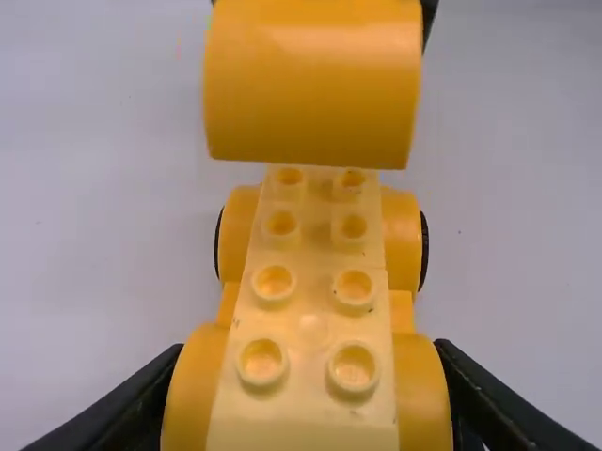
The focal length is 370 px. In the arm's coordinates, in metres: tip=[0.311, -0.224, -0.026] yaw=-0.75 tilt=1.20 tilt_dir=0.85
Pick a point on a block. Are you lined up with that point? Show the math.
Block: pixel (310, 85)
Going straight down, the gripper lands at: (310, 362)
Gap right in the image ≈ 0.005 m
Gap up in the image ≈ 0.015 m
Image right, in the arm's axes = (cos(yaw), sin(yaw)) = (cos(-0.75), sin(-0.75)) = (0.732, -0.682)
Image up, in the arm's axes = (-sin(yaw), cos(yaw)) = (0.682, 0.732)
Move = gap right × image right + gap up × image up = 0.005 × (0.732, -0.682) + 0.015 × (0.682, 0.732) = (0.014, 0.008) m
Goal = tip + move = (0.311, -0.224) + (0.014, 0.008) = (0.325, -0.216) m
Distance to move = √(0.014² + 0.008²) = 0.016 m
Lined up (within 0.02 m)? 0.016 < 0.02, so yes
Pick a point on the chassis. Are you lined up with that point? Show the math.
Chassis: pixel (310, 320)
Going straight down, the gripper lands at: (310, 362)
Gap right in the image ≈ 0.001 m
Gap up in the image ≈ -0.001 m
Image right, in the arm's axes = (cos(yaw), sin(yaw)) = (cos(-0.75), sin(-0.75)) = (0.732, -0.682)
Image up, in the arm's axes = (-sin(yaw), cos(yaw)) = (0.682, 0.732)
Move = gap right × image right + gap up × image up = 0.001 × (0.732, -0.682) + (-0.001) × (0.682, 0.732) = (0.000, -0.001) m
Goal = tip + move = (0.311, -0.224) + (0.000, -0.001) = (0.311, -0.225) m
Distance to move = √(0.000² + (-0.001)²) = 0.001 m
Lined up (within 0.02 m)? 0.001 < 0.02, so yes
